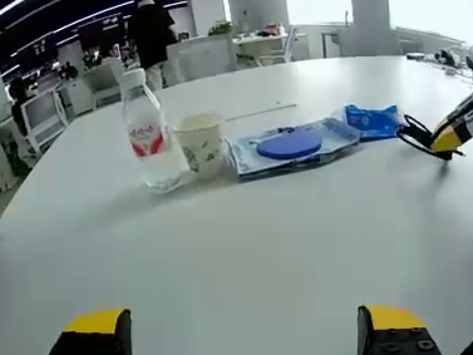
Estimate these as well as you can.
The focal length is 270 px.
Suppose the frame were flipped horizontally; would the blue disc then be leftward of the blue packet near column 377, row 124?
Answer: no
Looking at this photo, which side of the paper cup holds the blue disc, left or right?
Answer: right
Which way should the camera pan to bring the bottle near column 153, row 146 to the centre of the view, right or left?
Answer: left
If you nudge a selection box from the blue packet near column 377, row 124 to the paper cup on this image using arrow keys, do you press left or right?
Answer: left
